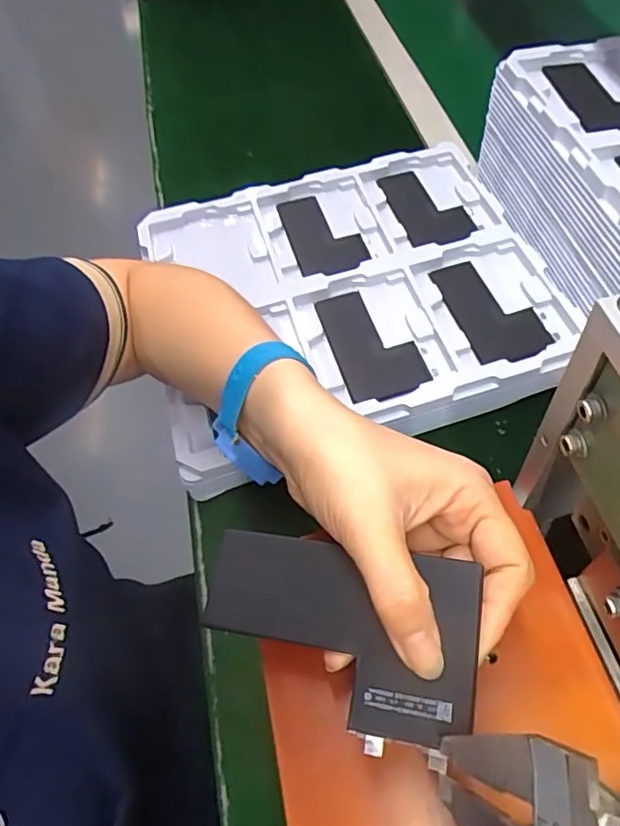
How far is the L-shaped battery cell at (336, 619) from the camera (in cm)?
21.7
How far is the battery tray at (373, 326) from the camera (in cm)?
48.6
